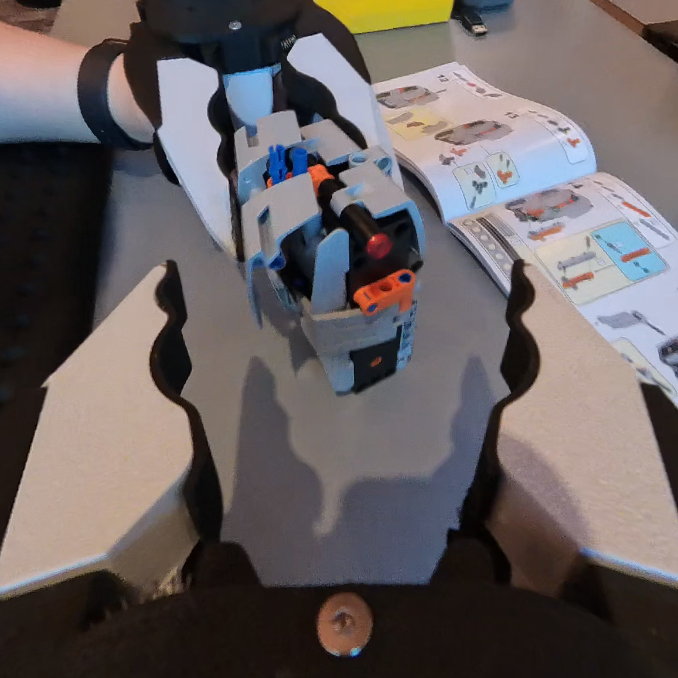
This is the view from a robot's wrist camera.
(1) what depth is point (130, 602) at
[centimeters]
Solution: 6.9 centimetres.
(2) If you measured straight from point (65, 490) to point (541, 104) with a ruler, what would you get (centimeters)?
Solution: 42.7 centimetres.
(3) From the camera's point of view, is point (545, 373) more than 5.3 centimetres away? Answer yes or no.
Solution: Yes.
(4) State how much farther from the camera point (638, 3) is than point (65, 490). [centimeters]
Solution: 40.1 centimetres.
